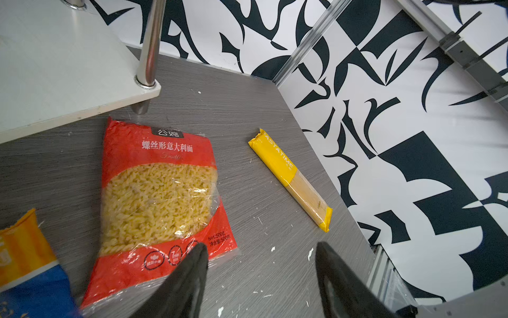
Input: The red short-pasta bag at column 163, row 212 lands on which side, right or left, if the image is flipped side-to-side?
Output: right
Input: Would the red short-pasta bag at column 163, row 212 mostly fit inside a crop of the image's left half?
Output: yes
